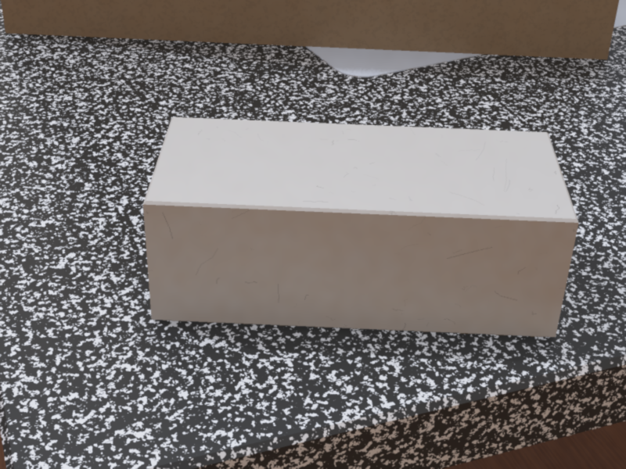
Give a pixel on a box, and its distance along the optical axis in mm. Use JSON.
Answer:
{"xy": [358, 227], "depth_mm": 300}

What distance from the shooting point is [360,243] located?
30.3cm

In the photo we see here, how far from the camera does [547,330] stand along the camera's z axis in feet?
1.043

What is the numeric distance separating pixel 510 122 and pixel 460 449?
0.183 meters

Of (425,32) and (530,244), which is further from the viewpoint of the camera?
(425,32)

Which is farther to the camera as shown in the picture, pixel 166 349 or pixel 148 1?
pixel 148 1

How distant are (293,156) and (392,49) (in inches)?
7.90

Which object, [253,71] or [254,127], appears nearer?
[254,127]

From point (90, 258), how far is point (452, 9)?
235 millimetres

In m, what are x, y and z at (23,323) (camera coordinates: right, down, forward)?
(-0.091, 0.028, 0.319)

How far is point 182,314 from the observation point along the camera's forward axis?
32.0 centimetres

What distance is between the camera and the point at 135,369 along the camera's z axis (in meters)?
0.302

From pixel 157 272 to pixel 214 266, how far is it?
0.018 metres

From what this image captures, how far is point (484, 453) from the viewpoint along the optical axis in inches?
12.32

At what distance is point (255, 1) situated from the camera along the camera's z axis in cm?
49.6

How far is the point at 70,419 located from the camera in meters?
0.284

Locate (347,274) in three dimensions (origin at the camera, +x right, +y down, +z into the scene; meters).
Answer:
(0.010, 0.012, 0.309)

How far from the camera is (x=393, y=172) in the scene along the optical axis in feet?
1.037
